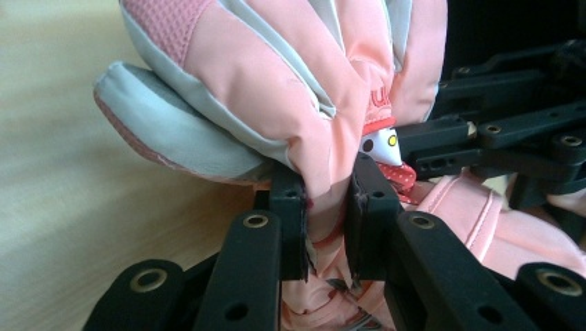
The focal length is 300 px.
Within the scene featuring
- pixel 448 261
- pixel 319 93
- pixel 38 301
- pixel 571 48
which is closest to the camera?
pixel 448 261

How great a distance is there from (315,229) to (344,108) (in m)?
0.037

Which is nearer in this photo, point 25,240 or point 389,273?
point 389,273

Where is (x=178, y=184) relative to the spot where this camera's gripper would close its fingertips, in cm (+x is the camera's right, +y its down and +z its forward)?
(-6.8, 0.2, 4.0)

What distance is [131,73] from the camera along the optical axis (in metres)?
0.075

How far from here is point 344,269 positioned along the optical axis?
0.313ft

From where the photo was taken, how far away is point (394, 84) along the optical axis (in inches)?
4.00

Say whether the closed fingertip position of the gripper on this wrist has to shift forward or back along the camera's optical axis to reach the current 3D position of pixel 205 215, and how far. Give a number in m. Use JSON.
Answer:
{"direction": "forward", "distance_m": 0.041}

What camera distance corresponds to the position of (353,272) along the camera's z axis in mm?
86

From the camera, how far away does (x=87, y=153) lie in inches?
5.40

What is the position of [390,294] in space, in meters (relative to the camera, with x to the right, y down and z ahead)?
(0.025, 0.033, 0.077)

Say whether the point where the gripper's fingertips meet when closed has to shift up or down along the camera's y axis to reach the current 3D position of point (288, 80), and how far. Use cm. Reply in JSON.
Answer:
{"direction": "up", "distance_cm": 3.0}

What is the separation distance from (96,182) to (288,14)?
0.114 metres

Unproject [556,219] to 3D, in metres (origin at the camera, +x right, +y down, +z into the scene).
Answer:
(0.110, 0.023, 0.124)

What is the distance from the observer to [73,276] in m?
0.116

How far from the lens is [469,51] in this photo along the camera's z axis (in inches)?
6.88

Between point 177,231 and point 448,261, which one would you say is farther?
point 177,231

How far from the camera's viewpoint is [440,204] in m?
0.100

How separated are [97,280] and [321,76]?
11.8 cm

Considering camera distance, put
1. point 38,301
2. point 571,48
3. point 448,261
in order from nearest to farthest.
point 448,261 → point 38,301 → point 571,48

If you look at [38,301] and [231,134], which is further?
[38,301]

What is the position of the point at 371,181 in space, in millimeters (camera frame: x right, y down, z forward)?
(22, 4, 83)

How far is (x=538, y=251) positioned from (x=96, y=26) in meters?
0.230

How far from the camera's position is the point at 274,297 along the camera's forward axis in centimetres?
5.1

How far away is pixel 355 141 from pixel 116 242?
0.110 meters

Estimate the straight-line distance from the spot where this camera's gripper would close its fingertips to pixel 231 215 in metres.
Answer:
0.068

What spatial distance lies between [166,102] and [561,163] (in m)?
0.117
